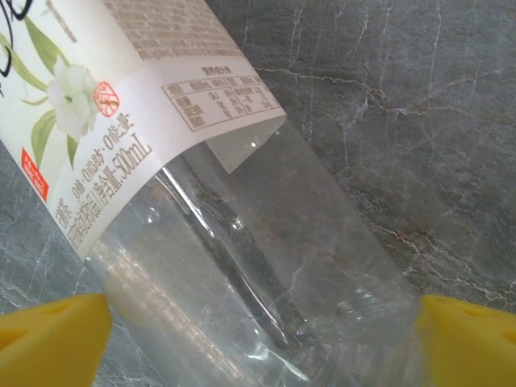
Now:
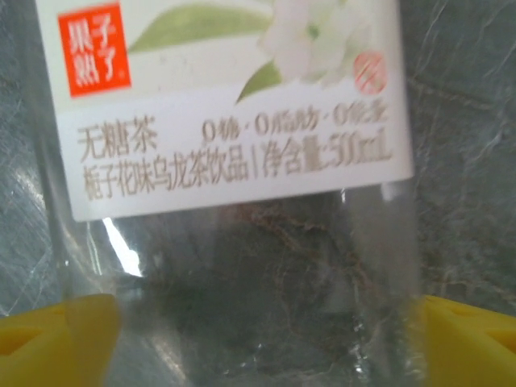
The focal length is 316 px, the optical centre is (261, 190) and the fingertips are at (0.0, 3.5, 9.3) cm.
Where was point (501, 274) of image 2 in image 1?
[391, 218]
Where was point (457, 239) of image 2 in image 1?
[348, 193]
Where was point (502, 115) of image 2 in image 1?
[366, 85]
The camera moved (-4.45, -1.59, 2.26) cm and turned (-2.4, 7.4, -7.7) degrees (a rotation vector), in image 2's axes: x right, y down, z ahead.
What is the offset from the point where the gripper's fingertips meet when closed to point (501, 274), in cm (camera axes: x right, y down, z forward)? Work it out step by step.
In image 1: (391, 218)
Lens distortion: small
Corrected for the turn = (391, 218) rotated by (2.4, -7.4, 7.7) degrees = (341, 218)
Disparity in x = 341 - 501 = -160 px
Pixels from centre = 341 - 261 = 80 px
Depth = (focal length * move right - pixels from centre * move ahead) / disparity = (316 * (-4.45) - 80 * 2.26) / (-160) = (-1406.2 - 180.8) / (-160) = -1587 / (-160) = 9.9 cm
Right of the camera = (x - centre x) * depth / focal length = (501 - 261) * 9.9 / 316 = 7.5 cm
Down from the camera = (y - centre y) * depth / focal length = (274 - 190) * 9.9 / 316 = 2.6 cm
From the fingertips = (right, down, depth) - fingertips = (7.5, 2.6, 9.9) - (0.0, 3.5, 9.3) = (7.5, -0.9, 0.6) cm
Between the fingers? no
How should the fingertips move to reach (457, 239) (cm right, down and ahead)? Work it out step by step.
In image 1: (348, 193)
Lens distortion: small
Corrected for the turn = (348, 193) rotated by (2.4, -7.4, 7.7) degrees = (305, 189)
Disparity in x = 305 - 457 = -152 px
Pixels from centre = 305 - 261 = 44 px
Depth = (focal length * move right - pixels from centre * move ahead) / disparity = (316 * (-4.45) - 44 * 2.26) / (-152) = (-1406.2 - 99.44) / (-152) = -1505.64 / (-152) = 9.9 cm
Right of the camera = (x - centre x) * depth / focal length = (457 - 261) * 9.9 / 316 = 6.1 cm
Down from the camera = (y - centre y) * depth / focal length = (239 - 190) * 9.9 / 316 = 1.5 cm
From the fingertips = (right, down, depth) - fingertips = (6.1, 1.5, 9.9) - (0.0, 3.5, 9.3) = (6.1, -2.0, 0.6) cm
Between the fingers? no
